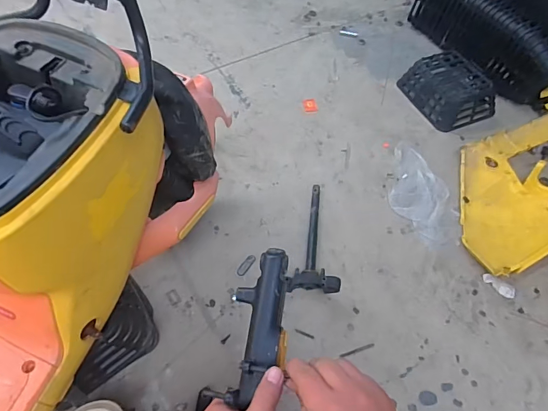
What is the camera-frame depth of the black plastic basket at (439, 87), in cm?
152.0
